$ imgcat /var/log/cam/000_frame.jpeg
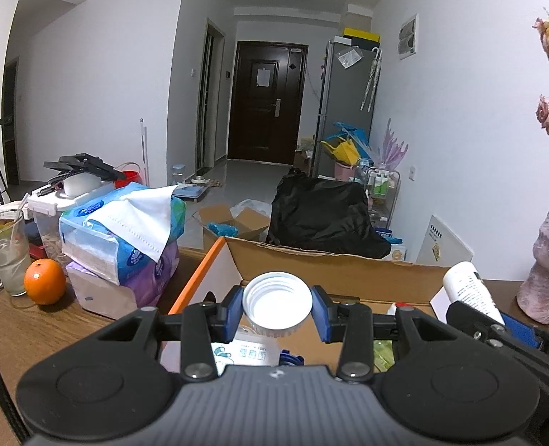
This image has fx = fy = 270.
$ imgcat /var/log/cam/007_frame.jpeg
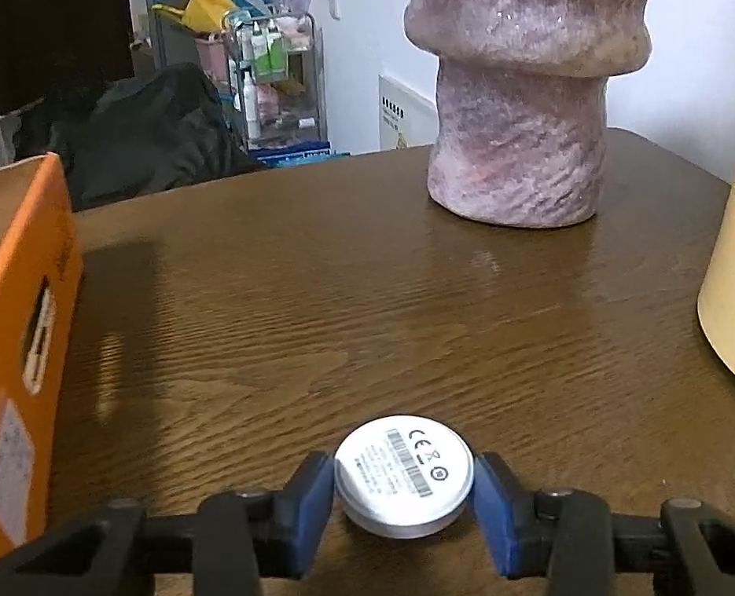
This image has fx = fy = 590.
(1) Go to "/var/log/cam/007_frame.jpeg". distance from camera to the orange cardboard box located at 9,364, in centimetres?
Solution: 16.4 centimetres
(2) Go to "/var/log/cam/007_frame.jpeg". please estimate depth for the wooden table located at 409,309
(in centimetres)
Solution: 26.3 centimetres
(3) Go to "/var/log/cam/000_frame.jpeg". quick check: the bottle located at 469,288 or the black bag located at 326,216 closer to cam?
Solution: the bottle
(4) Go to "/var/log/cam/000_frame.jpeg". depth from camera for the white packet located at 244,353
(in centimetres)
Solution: 18.2 centimetres
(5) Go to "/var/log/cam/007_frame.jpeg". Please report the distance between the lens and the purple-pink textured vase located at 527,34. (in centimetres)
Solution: 24.6 centimetres
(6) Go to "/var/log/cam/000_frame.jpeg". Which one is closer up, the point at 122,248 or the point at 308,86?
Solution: the point at 122,248
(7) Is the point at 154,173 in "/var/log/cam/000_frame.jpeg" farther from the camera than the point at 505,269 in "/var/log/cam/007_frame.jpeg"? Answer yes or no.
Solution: yes
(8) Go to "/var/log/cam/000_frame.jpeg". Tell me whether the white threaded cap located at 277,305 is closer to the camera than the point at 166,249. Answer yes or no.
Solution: yes
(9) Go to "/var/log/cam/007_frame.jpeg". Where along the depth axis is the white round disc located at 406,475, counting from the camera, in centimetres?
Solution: 14.7 centimetres
